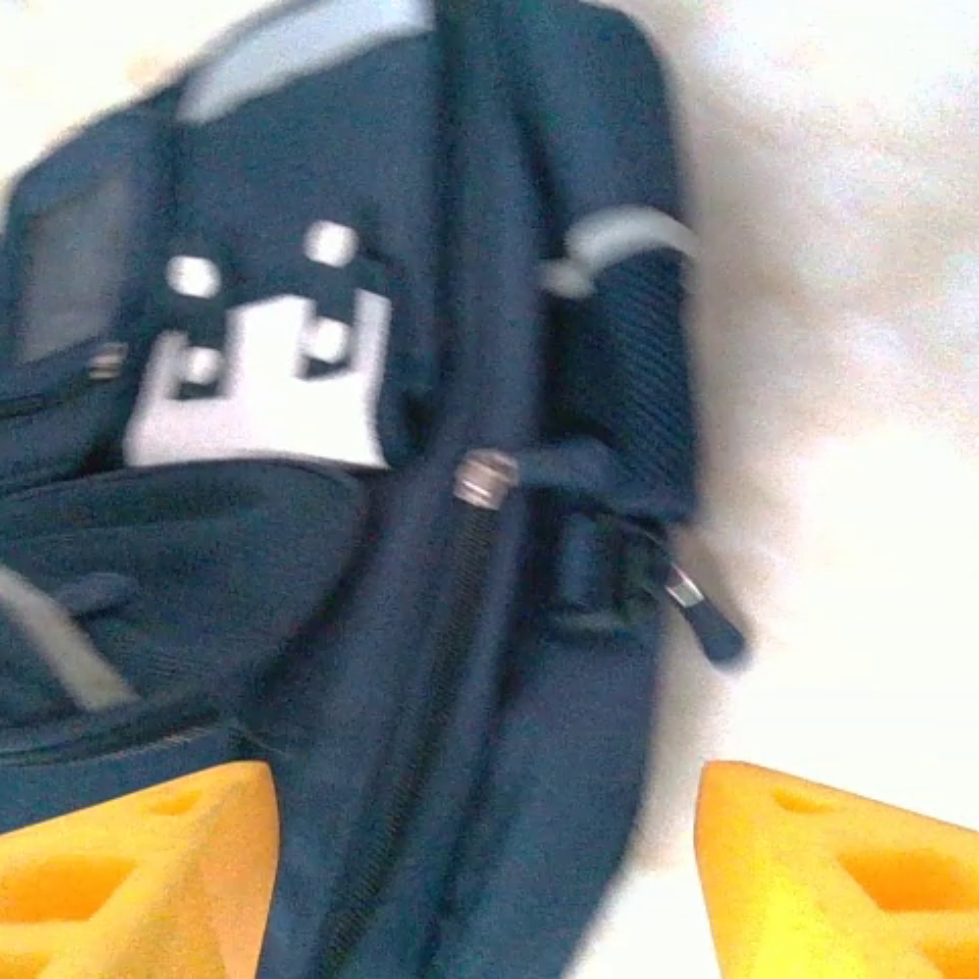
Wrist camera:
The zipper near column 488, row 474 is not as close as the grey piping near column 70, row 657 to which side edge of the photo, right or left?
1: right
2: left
2
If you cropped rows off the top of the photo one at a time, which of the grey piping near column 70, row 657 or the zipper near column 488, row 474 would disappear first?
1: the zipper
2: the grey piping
1
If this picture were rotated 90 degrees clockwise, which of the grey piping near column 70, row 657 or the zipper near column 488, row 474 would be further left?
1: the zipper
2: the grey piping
2
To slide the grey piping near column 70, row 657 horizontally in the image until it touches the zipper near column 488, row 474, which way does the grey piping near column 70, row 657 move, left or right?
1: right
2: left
1
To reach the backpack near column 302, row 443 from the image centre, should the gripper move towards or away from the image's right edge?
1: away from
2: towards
1
